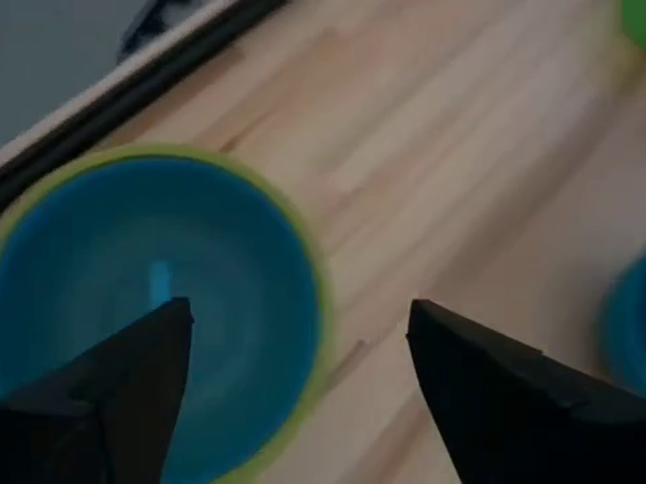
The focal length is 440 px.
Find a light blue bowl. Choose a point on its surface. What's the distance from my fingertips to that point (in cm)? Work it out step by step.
Where the fingertips would meet: pixel (311, 322), depth ≈ 11.0 cm
Light blue bowl: pixel (147, 296), depth ≈ 29.4 cm
Forward = object depth - fingertip depth = 29.4 - 11.0 = 18.4 cm
Right of the fingertips ≈ -9.4 cm
Down from the fingertips ≈ 1.5 cm
Distance = sqrt(forward^2 + right^2 + down^2) = sqrt(18.4^2 + (-9.4)^2 + 1.5^2) = 20.7 cm
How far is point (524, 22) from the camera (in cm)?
40.7
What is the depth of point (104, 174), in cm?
24.3
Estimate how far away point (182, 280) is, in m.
0.300
